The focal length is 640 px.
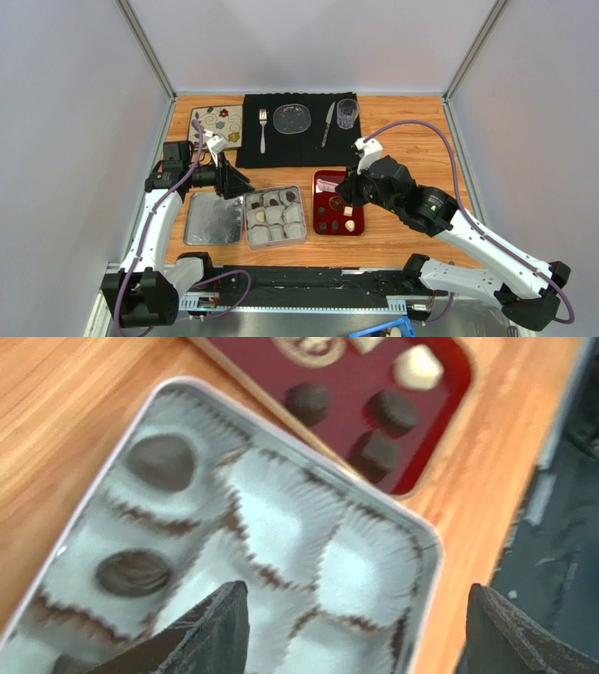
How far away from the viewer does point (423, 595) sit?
358mm

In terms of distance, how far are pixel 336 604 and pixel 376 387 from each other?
17.3 centimetres

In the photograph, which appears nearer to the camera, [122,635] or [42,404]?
[122,635]

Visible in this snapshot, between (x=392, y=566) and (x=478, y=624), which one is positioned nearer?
(x=478, y=624)

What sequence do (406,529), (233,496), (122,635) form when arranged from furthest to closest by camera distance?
(406,529), (233,496), (122,635)

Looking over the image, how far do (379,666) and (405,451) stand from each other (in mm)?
164

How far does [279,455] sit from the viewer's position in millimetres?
360

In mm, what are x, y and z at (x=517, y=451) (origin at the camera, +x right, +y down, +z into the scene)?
(178, -44, 507)

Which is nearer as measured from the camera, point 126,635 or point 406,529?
point 126,635

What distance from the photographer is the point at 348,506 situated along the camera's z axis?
37.6 centimetres

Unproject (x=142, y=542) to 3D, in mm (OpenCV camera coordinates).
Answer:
(-77, 19, 329)

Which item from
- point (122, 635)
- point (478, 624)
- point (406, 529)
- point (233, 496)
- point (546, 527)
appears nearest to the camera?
point (478, 624)

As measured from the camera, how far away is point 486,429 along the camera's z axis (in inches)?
19.59

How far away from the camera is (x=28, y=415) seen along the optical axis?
342mm

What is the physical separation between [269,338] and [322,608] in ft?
0.60

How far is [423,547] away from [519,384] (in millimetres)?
233

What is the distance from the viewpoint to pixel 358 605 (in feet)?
1.18

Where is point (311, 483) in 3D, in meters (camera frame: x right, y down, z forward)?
(0.008, -0.013, 0.367)

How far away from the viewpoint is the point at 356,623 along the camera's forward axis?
1.163 ft

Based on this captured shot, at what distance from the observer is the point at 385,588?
1.222ft

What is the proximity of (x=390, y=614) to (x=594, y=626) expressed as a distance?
0.21 meters

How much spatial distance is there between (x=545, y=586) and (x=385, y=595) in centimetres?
16.9

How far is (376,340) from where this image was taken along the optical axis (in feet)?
1.49
